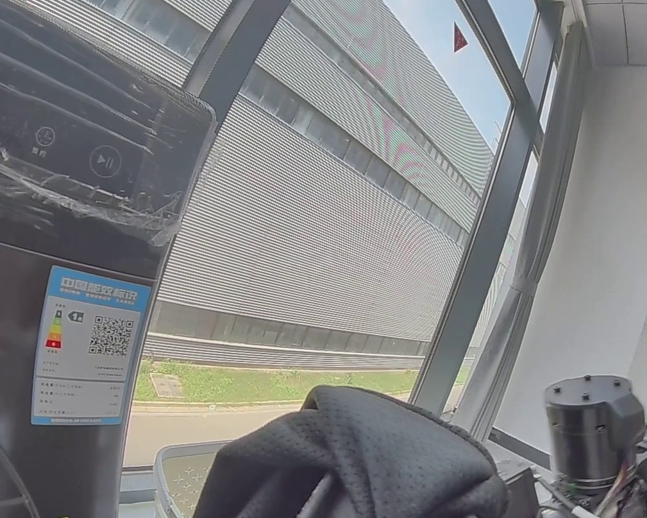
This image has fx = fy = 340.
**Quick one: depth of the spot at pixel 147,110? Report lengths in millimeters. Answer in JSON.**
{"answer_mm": 187}

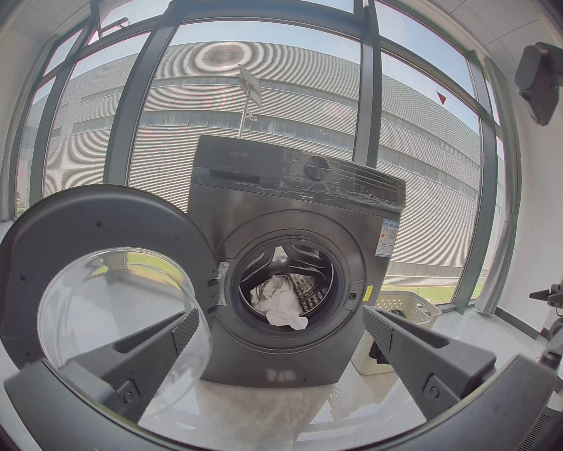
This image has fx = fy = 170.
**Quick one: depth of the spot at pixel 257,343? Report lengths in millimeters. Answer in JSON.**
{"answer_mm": 484}

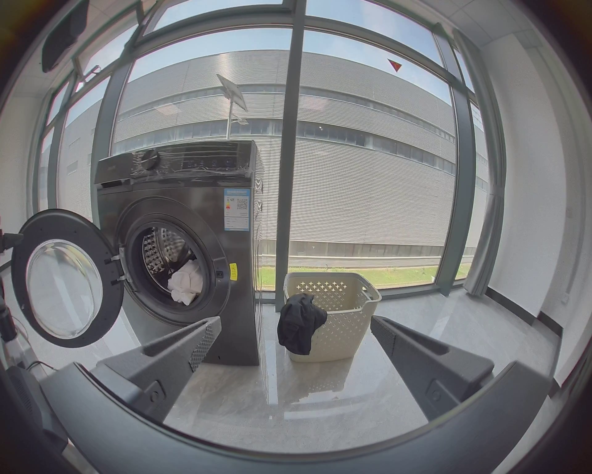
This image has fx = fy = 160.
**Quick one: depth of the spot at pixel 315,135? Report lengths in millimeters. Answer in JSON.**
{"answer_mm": 788}

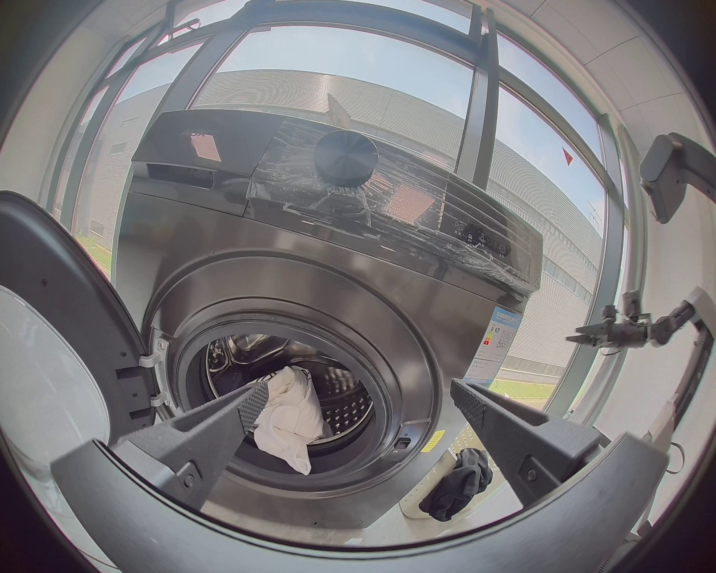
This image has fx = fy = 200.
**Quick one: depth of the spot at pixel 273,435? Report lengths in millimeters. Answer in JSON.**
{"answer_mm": 283}

